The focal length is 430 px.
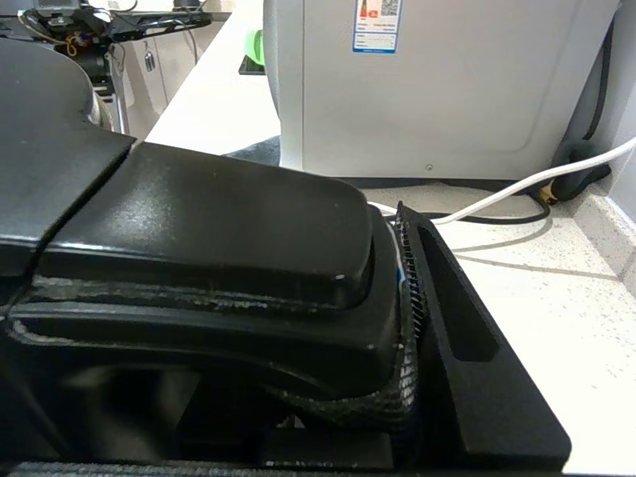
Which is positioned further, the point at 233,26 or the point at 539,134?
the point at 233,26

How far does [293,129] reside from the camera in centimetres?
49.0

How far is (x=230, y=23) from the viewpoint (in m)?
1.192

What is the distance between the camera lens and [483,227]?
49.2 centimetres

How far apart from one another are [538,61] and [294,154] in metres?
0.281

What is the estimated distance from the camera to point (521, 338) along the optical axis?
0.378 meters

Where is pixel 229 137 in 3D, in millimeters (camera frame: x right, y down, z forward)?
(-144, -164, 697)

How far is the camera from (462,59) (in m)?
0.442

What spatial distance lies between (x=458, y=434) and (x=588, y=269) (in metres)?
0.466

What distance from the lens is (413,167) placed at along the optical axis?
526 mm

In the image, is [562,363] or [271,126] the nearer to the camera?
[562,363]

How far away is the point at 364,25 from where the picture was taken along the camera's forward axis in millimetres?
421

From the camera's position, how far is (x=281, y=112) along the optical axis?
0.479m

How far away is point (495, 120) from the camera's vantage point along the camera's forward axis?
1.596 ft

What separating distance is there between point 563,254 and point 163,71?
148.5 centimetres

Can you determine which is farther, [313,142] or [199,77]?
[199,77]

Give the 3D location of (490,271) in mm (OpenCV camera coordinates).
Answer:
(177, 35, 438)

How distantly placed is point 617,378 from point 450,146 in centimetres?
29.0

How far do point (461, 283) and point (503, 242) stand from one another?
0.420 meters

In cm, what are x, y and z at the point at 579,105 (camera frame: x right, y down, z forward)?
(29.6, -15.0, 48.1)

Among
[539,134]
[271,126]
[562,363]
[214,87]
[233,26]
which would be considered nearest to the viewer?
[562,363]

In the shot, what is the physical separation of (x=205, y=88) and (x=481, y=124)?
566 millimetres

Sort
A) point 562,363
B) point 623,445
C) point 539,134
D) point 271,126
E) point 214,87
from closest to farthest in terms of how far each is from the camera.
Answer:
point 623,445 → point 562,363 → point 539,134 → point 271,126 → point 214,87
